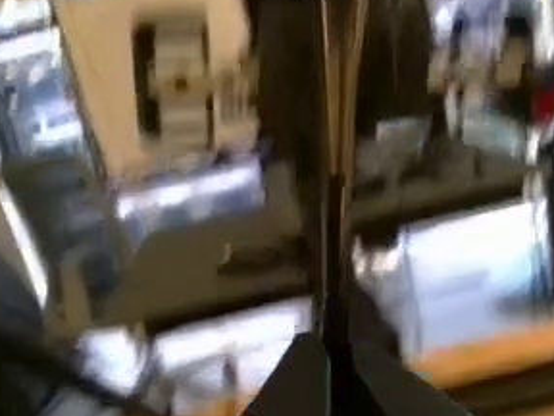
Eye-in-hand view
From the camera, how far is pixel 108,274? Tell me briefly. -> Pixel 108,274 sits 89.3 inches from the camera.
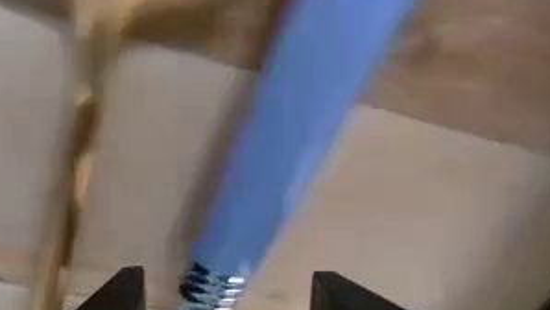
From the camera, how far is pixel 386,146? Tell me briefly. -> Pixel 386,146 sits 4.5 inches from the camera.
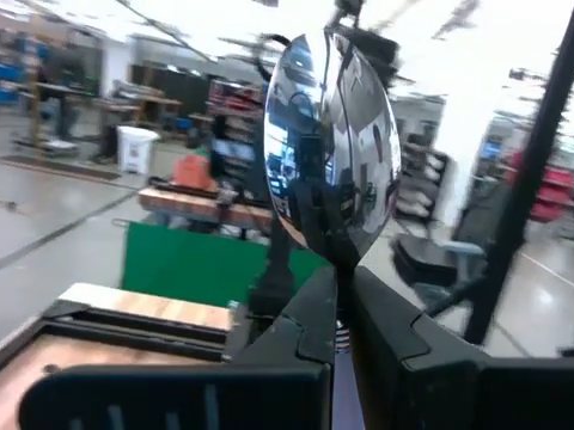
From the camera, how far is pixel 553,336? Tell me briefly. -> Pixel 553,336 sits 115.9 inches from the camera.
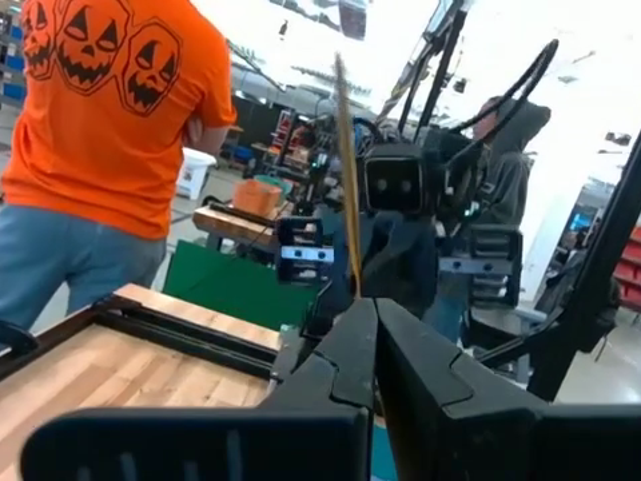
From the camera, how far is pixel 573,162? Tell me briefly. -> Pixel 573,162 sits 154.3 inches from the camera.
